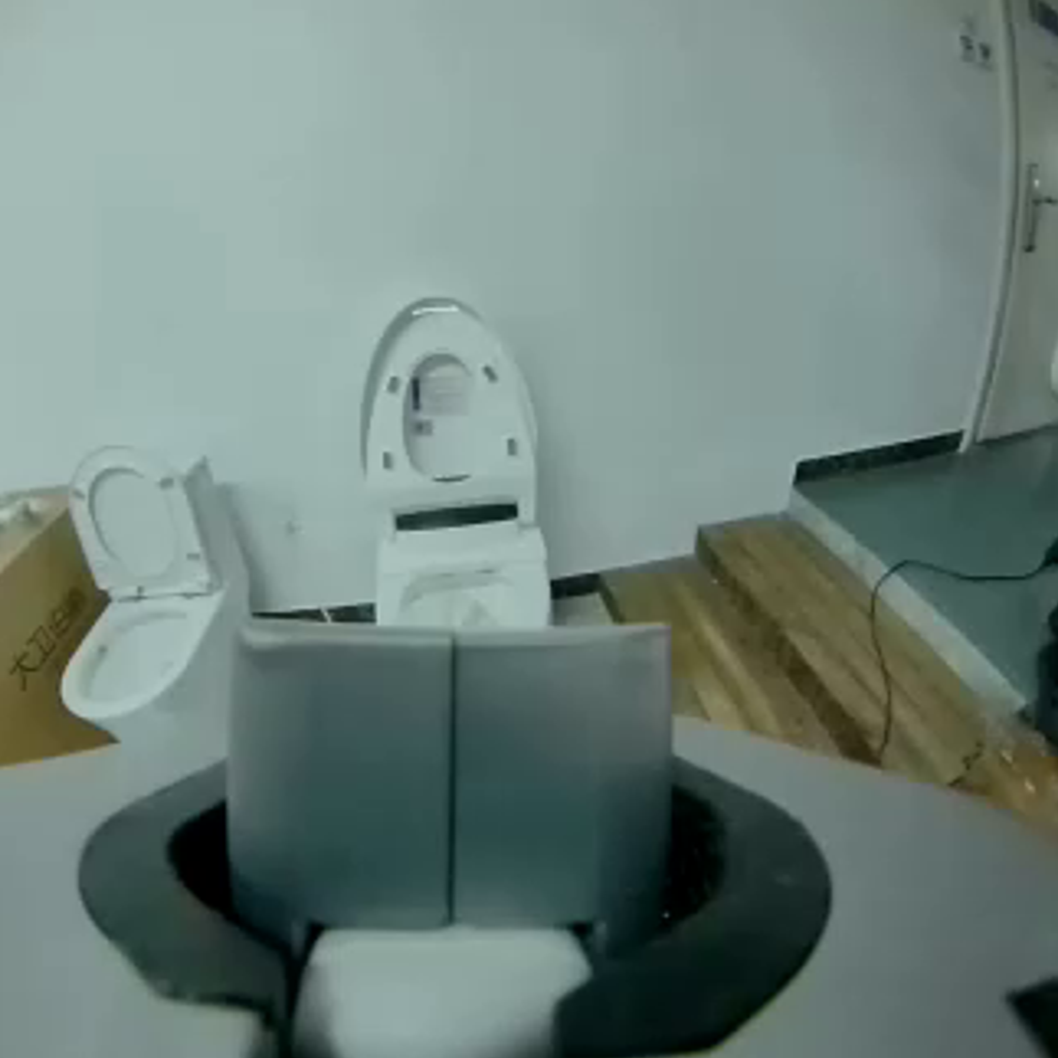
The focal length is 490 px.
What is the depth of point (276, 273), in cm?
115.4
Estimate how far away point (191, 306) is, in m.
1.166
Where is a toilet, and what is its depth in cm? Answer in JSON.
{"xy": [453, 565], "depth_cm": 118.9}
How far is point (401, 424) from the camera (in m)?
1.162
